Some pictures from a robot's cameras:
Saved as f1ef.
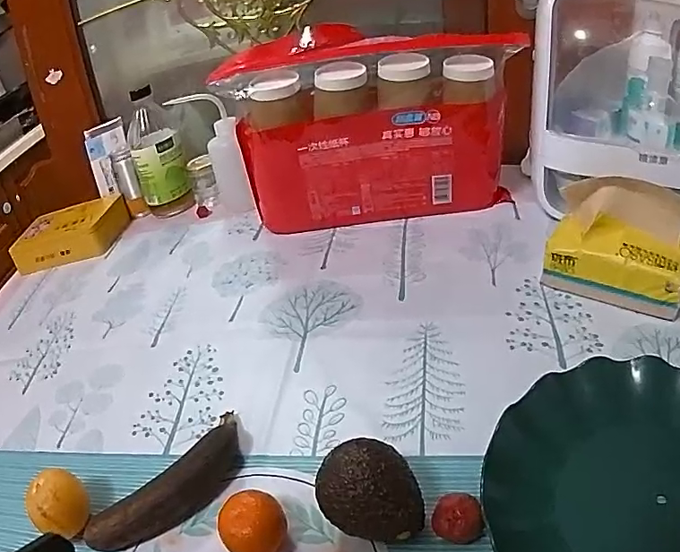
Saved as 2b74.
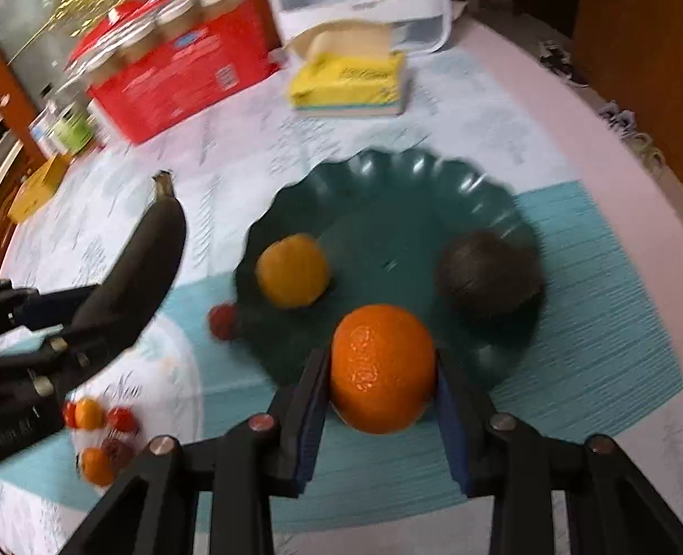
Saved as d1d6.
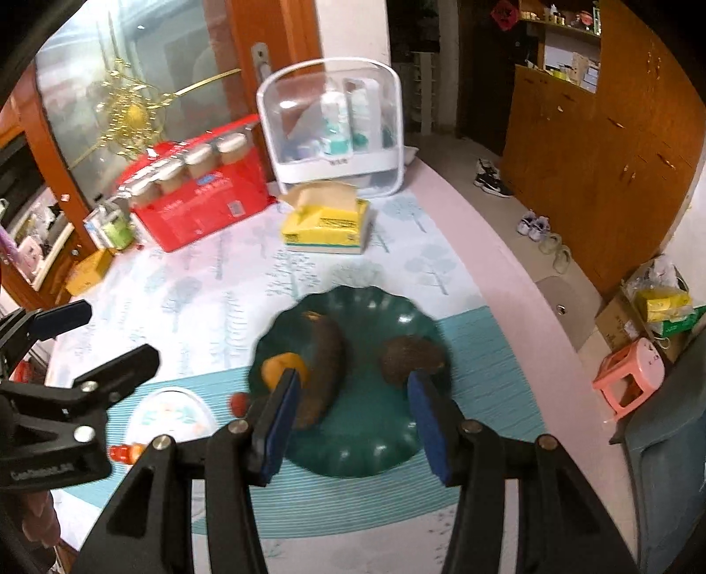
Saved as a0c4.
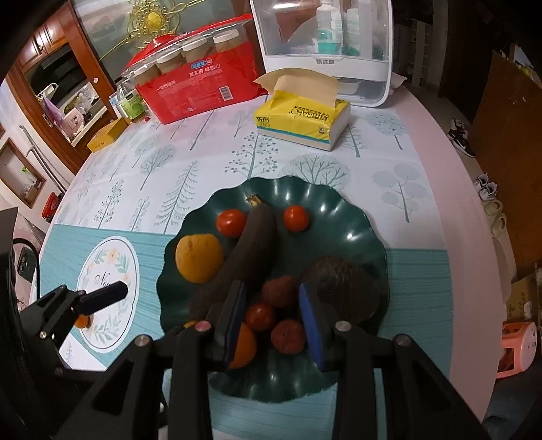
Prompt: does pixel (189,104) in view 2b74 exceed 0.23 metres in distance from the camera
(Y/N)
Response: Y.

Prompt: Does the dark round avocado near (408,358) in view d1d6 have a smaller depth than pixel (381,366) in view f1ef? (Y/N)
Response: Y.

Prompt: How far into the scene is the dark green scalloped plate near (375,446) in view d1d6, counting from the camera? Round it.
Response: 0.26 metres.

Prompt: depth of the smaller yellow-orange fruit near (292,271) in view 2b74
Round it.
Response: 0.23 metres.

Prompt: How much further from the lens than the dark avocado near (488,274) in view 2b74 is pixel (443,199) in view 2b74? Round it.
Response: 0.07 metres.

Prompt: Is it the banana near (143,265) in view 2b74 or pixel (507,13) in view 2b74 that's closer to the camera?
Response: The banana near (143,265) in view 2b74.

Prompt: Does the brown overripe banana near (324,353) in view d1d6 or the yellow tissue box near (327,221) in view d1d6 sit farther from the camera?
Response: The yellow tissue box.

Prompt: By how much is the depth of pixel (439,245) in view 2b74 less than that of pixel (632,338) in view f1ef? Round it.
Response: 0.16 metres.

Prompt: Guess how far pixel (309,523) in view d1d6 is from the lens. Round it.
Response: 0.22 metres.

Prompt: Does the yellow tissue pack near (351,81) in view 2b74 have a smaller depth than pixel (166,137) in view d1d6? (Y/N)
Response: Y.

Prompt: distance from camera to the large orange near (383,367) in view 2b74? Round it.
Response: 0.10 metres.

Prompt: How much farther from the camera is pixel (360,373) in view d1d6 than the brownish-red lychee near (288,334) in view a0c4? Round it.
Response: 0.16 metres.

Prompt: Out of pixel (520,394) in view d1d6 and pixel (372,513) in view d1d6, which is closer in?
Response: Pixel (372,513) in view d1d6.

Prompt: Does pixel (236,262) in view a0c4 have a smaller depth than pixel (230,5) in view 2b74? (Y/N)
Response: Y.

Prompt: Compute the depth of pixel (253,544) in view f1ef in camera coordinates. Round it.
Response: 0.30 metres.

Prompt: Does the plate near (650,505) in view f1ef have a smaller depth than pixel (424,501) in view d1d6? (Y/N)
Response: N.

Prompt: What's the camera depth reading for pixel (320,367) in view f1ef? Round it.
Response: 0.46 metres.

